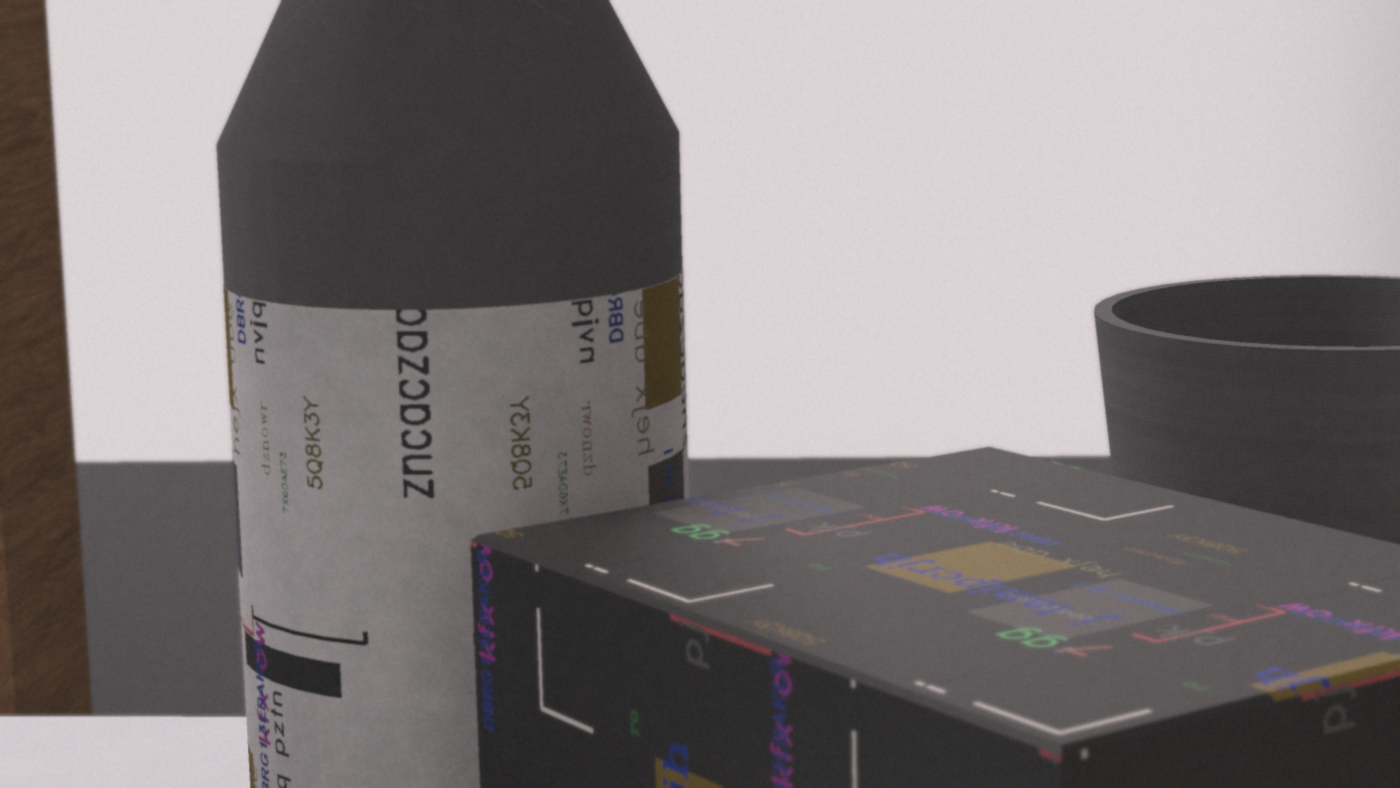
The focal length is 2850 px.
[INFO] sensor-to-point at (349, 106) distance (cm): 38.6
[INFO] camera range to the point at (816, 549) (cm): 35.7
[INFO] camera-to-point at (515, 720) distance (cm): 36.5
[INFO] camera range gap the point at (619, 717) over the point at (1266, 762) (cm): 5.1
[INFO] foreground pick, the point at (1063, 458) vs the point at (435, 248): point at (435, 248)
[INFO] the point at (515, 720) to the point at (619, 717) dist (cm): 2.6
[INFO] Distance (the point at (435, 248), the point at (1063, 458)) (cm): 455.8
